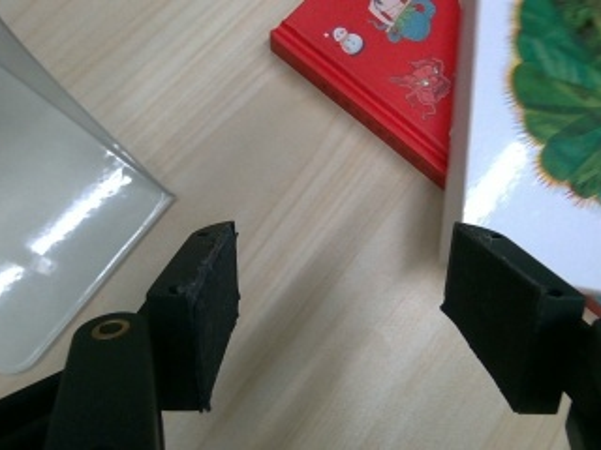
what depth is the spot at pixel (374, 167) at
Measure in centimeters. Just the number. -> 17.0
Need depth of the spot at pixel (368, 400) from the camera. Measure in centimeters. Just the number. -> 15.2
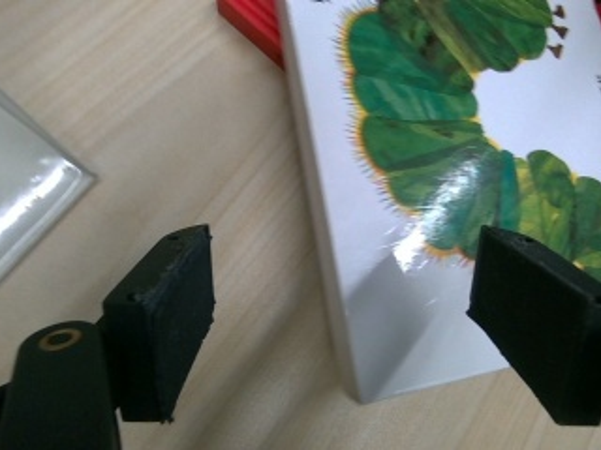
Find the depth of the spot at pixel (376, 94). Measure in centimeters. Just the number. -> 13.1
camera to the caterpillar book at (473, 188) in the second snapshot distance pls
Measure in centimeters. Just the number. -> 13.2
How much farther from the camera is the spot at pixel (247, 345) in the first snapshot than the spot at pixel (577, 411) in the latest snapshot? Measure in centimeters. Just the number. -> 8.2
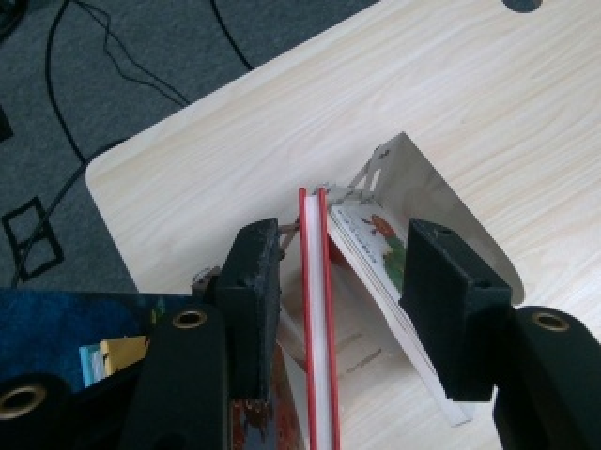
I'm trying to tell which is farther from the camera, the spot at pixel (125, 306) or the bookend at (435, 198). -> bookend at (435, 198)
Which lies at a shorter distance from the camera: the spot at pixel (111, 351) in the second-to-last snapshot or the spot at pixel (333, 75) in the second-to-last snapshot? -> spot at pixel (111, 351) in the second-to-last snapshot
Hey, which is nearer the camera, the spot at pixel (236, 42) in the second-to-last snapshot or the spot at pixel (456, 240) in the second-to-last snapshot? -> spot at pixel (456, 240) in the second-to-last snapshot
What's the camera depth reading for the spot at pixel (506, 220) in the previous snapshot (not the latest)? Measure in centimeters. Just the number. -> 13.2
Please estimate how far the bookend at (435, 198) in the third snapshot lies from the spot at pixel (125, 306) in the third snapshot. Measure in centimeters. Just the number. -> 20.8
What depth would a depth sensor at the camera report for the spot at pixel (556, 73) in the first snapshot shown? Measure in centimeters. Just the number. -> 15.7
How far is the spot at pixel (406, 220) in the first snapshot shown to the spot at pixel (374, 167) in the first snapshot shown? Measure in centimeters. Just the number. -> 2.5
